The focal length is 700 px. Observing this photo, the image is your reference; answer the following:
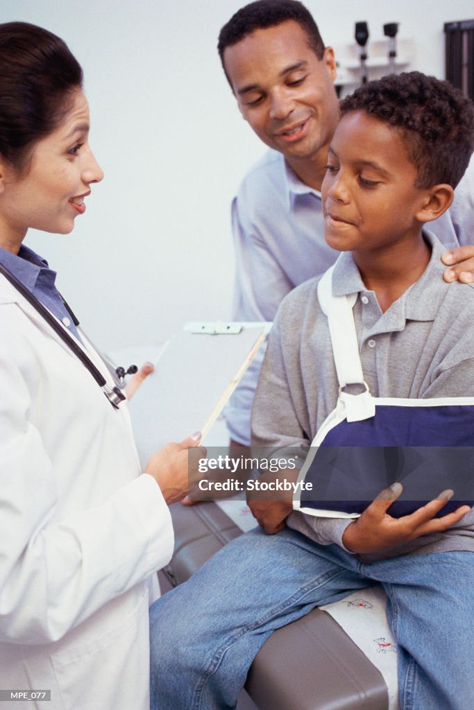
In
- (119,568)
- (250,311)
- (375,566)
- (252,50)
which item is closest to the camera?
(119,568)

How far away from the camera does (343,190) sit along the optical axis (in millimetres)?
1197

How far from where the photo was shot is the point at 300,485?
1.22 m

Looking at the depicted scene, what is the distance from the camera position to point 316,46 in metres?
1.73

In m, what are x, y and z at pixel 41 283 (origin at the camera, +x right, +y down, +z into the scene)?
(-0.29, -0.11, 1.05)

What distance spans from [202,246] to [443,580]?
2488 millimetres

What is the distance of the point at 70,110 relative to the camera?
0.98m

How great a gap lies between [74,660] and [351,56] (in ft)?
9.11

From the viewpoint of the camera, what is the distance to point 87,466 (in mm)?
957

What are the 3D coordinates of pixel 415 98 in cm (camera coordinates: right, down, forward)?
(30, -43, 117)

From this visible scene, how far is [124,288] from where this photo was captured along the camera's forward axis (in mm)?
3318

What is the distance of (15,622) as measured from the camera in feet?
2.72

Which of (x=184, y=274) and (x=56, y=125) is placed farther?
(x=184, y=274)

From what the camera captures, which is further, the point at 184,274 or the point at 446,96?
the point at 184,274

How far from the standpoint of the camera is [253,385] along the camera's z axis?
6.84 ft

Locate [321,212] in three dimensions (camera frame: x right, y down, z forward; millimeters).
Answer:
(221, -371, 1822)

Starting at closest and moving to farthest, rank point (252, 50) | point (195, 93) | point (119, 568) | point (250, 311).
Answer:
point (119, 568) < point (252, 50) < point (250, 311) < point (195, 93)

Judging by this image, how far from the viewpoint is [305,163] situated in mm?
1794

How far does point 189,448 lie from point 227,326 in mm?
328

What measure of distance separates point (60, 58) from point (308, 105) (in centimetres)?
87

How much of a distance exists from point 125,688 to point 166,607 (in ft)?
0.80

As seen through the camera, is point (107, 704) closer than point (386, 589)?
Yes

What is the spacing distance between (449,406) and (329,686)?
1.53 ft
